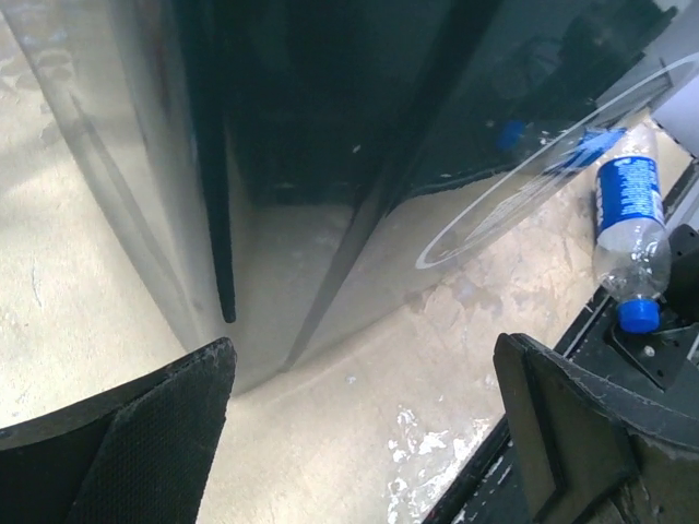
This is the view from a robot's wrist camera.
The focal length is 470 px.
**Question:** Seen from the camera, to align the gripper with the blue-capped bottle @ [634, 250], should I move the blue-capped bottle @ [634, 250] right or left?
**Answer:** left

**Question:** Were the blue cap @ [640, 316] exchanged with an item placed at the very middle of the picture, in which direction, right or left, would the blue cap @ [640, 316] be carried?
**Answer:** left

